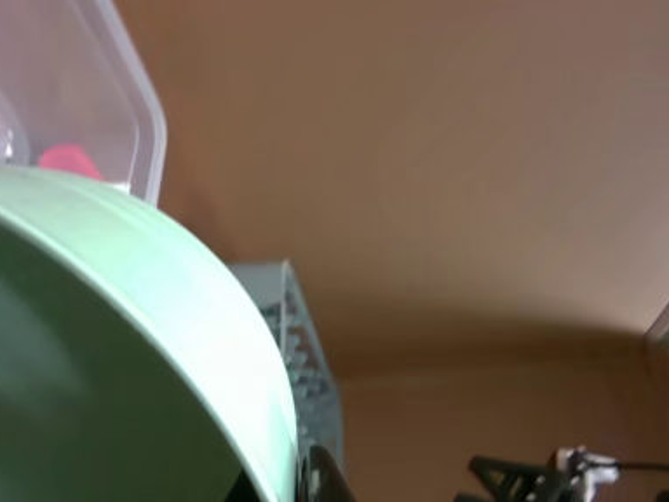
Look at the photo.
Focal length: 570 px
Input: Depth of the spot at (497,27) from the viewer?
A. 1226 millimeters B. 308 millimeters C. 614 millimeters
Output: C. 614 millimeters
Input: How much depth separates the spot at (87,79) from the spot at (474,121)?
A. 217 millimeters B. 114 millimeters C. 59 millimeters D. 414 millimeters
Output: D. 414 millimeters
Input: The spot at (427,427) closer than the spot at (469,255)?
A. Yes B. No
Output: B. No
Input: how far away is the spot at (641,9) from the camera in this shot
A. 307 millimeters B. 615 millimeters C. 1234 millimeters D. 2474 millimeters
Output: B. 615 millimeters
